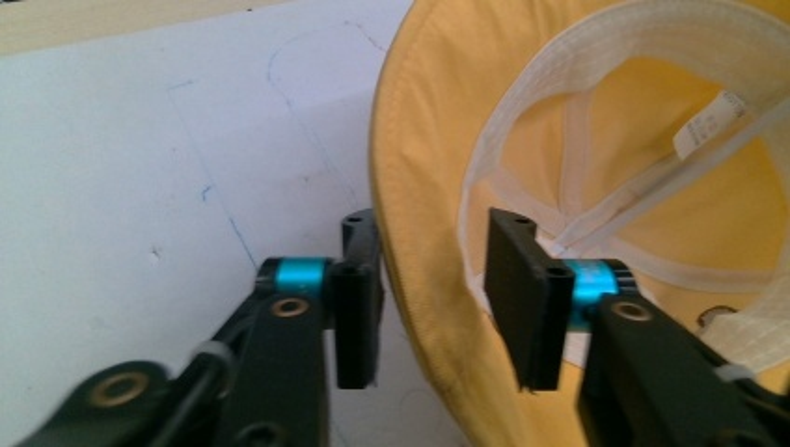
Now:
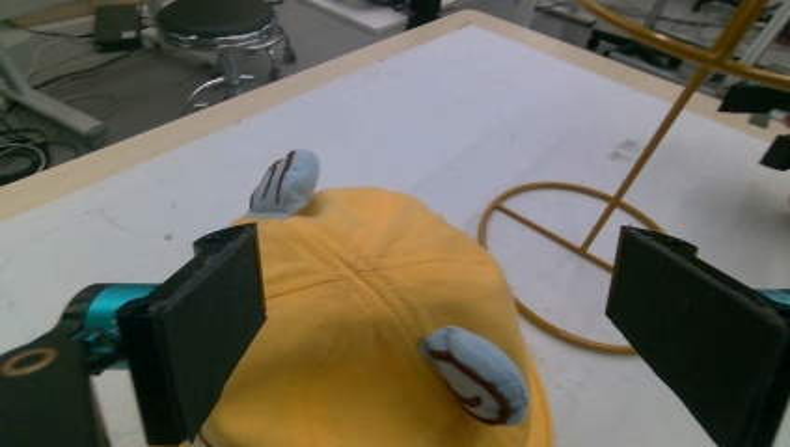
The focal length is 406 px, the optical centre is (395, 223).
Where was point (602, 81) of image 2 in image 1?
out of view
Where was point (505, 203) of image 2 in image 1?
out of view
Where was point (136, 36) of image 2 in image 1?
out of view
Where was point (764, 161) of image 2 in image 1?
out of view
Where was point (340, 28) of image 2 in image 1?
out of view
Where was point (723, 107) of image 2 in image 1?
out of view
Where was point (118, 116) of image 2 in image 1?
out of view
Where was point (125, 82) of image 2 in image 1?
out of view
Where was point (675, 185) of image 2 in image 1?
out of view
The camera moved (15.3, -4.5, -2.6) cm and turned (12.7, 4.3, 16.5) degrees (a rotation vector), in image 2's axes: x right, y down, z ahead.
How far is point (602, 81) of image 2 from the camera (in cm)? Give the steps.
Match in image 1: out of view, so can't triangulate
Depth by eye: about 51.2 cm
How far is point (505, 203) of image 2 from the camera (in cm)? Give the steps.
Match in image 1: out of view, so can't triangulate
Depth by eye: about 34.1 cm
